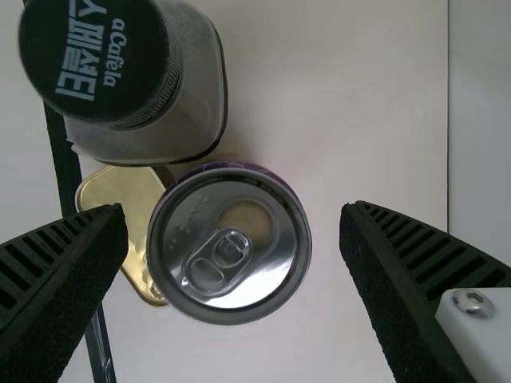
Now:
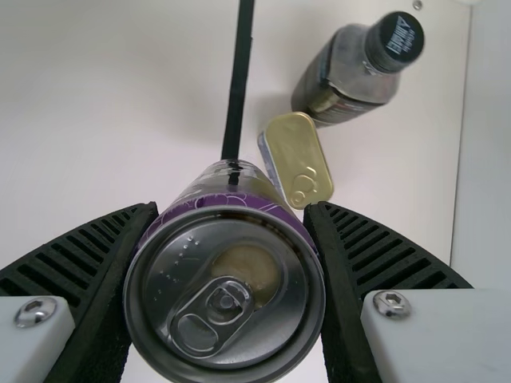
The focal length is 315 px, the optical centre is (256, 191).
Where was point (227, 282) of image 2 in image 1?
moved
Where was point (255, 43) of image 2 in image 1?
hidden
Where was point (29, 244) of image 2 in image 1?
out of view
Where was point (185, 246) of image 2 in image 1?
moved
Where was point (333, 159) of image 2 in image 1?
hidden
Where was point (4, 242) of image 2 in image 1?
out of view
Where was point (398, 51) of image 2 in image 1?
[91, 93]
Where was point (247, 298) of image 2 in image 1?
moved
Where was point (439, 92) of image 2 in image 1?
[402, 33]
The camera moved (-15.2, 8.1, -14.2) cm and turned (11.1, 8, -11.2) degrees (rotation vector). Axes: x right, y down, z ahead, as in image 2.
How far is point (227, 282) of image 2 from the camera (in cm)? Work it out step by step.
Match in image 1: it moved, so can't triangulate
Depth ≈ 8.2 cm
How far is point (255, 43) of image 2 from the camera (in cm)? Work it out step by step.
Match in image 1: hidden, so can't triangulate
Depth ≈ 37.0 cm
